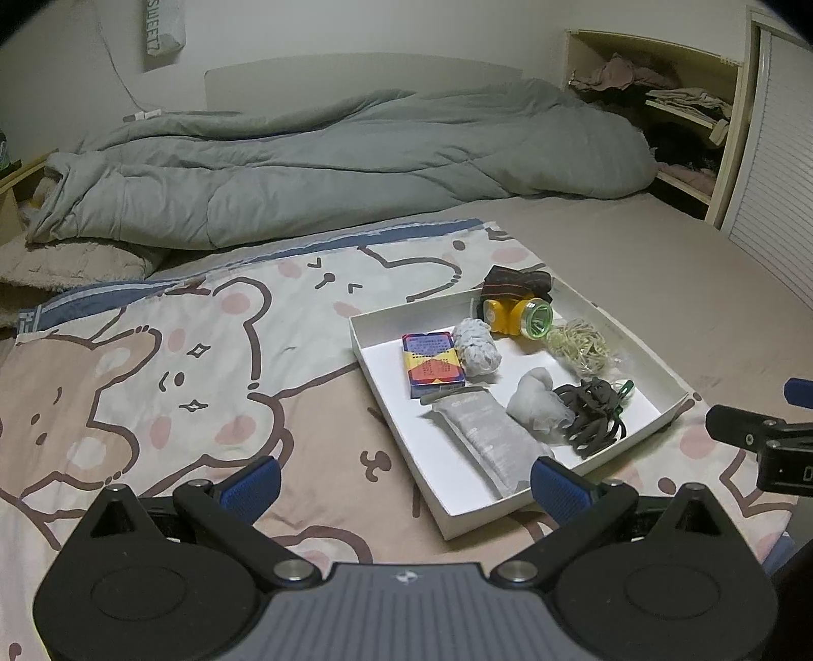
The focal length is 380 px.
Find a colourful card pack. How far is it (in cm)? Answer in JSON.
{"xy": [432, 364], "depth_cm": 42.0}
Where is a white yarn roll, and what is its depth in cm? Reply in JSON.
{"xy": [476, 346], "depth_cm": 41.2}
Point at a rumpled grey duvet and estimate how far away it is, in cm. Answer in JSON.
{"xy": [331, 163], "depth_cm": 72.3}
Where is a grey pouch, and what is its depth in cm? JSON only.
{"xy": [491, 438], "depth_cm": 34.2}
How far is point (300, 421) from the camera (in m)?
0.383
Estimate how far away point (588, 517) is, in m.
0.075
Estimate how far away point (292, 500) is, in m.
0.315
